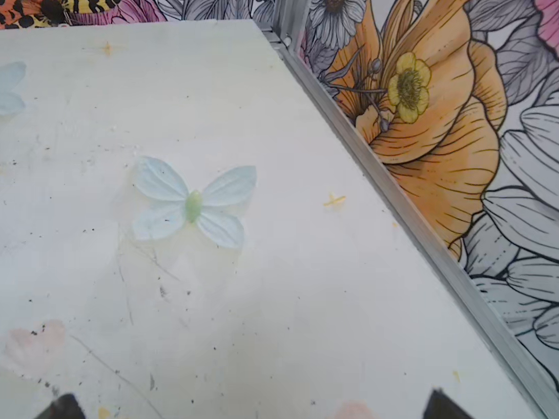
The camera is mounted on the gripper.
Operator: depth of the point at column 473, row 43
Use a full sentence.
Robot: Judging by eye, the point at column 473, row 43 is 30.4 cm from the camera.
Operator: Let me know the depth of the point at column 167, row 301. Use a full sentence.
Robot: In this image, the depth of the point at column 167, row 301 is roughly 22.4 cm.
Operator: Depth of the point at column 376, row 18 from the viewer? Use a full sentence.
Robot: Measured from the camera, the point at column 376, row 18 is 39.3 cm away.
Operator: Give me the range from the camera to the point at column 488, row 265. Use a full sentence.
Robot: The point at column 488, row 265 sits 33.4 cm from the camera.
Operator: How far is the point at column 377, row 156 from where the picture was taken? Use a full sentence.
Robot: The scene depth at the point at column 377, row 156 is 43.2 cm.
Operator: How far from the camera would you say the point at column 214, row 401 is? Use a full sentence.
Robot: Seen from the camera, the point at column 214, row 401 lies at a depth of 19.6 cm.
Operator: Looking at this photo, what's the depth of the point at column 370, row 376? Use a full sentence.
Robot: The point at column 370, row 376 has a depth from the camera of 22.5 cm.
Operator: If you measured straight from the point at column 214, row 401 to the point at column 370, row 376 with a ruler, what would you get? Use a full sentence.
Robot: The direct distance between the point at column 214, row 401 and the point at column 370, row 376 works out to 10.0 cm.
